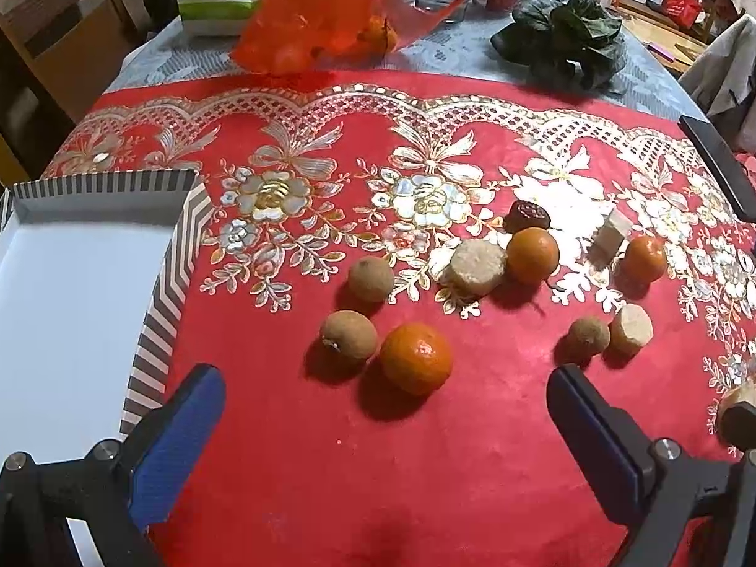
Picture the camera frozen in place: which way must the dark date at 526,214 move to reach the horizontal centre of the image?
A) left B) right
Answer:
A) left
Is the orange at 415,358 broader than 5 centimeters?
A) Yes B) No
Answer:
B) No
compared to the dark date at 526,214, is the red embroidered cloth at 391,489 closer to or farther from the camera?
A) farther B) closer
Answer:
B) closer
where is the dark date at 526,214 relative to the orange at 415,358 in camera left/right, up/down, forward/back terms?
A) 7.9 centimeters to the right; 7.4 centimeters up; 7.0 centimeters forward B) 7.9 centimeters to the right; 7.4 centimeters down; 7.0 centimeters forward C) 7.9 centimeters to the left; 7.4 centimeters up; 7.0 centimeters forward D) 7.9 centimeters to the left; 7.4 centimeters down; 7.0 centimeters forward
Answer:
A) 7.9 centimeters to the right; 7.4 centimeters up; 7.0 centimeters forward
